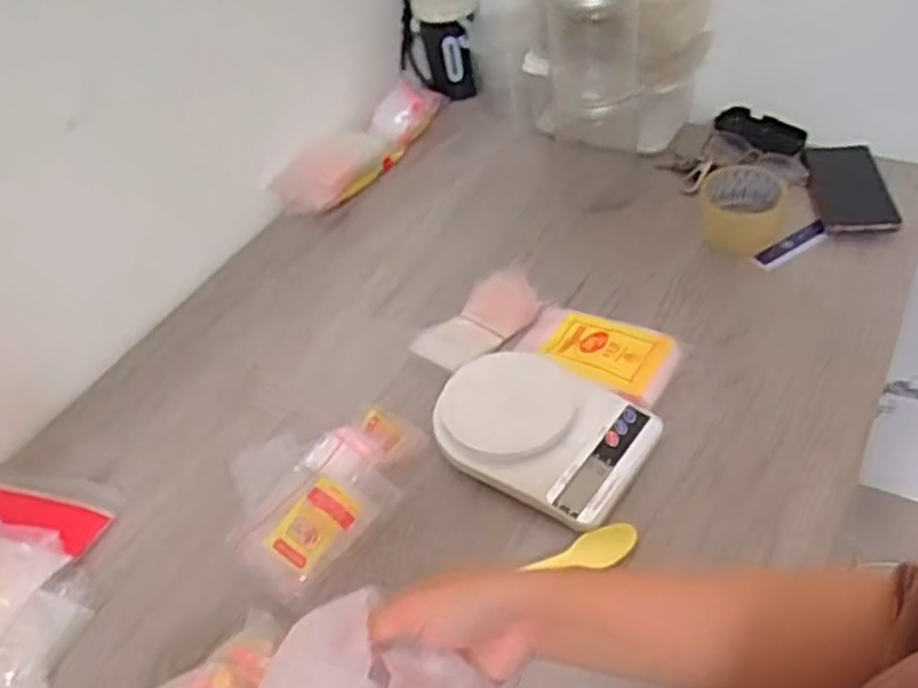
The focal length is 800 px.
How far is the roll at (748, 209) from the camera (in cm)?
85.1
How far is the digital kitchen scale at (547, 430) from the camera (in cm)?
65.8
